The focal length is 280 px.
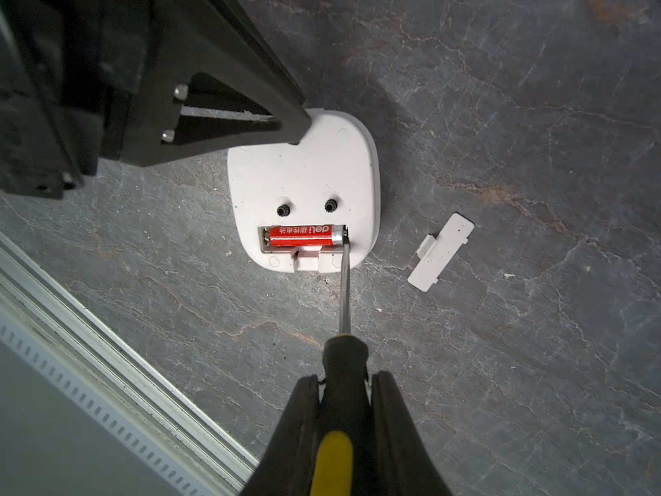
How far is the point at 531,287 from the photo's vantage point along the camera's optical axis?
0.19 metres

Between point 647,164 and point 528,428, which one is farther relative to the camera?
point 528,428

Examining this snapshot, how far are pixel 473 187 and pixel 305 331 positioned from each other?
0.17m

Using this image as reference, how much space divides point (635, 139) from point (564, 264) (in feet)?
0.26

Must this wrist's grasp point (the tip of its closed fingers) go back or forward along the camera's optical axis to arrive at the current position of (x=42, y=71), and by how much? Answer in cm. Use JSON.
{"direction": "back", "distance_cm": 2.3}

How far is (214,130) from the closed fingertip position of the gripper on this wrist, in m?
0.12

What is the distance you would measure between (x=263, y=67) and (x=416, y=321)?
0.19 meters

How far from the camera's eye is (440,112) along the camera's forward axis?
0.562ft

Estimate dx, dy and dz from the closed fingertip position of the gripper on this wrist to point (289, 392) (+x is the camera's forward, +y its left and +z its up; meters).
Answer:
(0.176, 0.044, -0.081)

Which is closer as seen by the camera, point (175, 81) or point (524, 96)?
point (175, 81)

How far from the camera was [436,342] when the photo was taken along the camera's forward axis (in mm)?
223

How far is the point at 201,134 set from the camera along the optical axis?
126mm

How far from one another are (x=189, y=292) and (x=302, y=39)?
21.0 cm

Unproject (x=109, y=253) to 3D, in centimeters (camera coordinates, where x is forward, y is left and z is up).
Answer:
(26.3, 20.1, -0.5)

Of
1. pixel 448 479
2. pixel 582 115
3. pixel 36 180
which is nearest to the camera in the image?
pixel 36 180

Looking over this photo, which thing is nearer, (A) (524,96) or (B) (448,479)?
(A) (524,96)

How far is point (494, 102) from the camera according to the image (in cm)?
16.3

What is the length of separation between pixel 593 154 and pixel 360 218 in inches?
5.83

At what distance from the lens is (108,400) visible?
12.97 inches

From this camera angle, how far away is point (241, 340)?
0.862 ft

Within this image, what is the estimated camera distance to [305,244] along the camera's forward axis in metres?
0.18

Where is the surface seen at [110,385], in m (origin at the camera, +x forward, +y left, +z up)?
(0.323, 0.243, -0.142)

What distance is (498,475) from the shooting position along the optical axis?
253mm

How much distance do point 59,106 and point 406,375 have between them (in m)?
0.25

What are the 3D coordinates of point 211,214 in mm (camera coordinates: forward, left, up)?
(228, 95, 26)

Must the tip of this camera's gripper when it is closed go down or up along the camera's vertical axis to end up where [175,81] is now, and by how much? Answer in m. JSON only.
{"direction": "up", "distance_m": 0.101}

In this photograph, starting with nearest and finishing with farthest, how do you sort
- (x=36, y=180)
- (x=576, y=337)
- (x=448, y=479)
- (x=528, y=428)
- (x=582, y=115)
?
1. (x=36, y=180)
2. (x=582, y=115)
3. (x=576, y=337)
4. (x=528, y=428)
5. (x=448, y=479)
